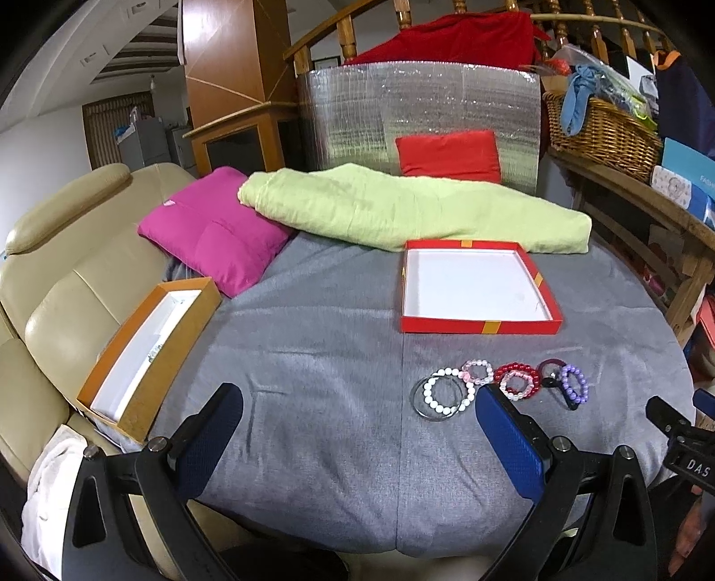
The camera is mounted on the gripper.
In this image, the depth of the spot at [466, 197] is roughly 62.4 centimeters.
The spot at [489, 330] appears at a camera distance of 37.8 centimeters.
Of the spot at [475, 325] and the spot at [540, 212], the one in front from the camera's view is the spot at [475, 325].
Of the two, the spot at [399, 348] and the spot at [389, 183], the farther is the spot at [389, 183].
